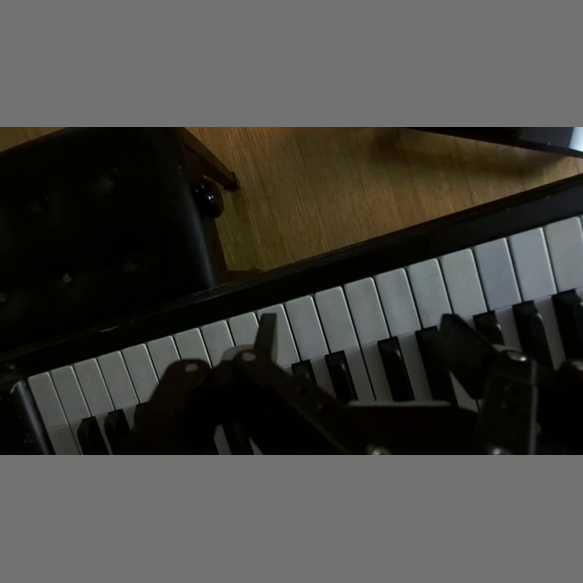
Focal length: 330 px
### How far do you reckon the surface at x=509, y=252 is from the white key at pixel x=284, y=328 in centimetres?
16.9 cm

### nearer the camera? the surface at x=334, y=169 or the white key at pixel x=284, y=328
the white key at pixel x=284, y=328

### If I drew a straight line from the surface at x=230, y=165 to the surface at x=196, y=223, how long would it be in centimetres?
53.1 cm

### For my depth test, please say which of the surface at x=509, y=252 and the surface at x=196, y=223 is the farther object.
the surface at x=196, y=223

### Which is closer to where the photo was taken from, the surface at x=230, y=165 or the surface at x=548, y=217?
the surface at x=548, y=217

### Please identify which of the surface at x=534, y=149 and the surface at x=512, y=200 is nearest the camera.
the surface at x=512, y=200

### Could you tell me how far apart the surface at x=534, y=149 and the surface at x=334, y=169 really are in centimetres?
49.4 cm

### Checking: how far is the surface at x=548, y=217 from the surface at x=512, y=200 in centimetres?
3.0 cm

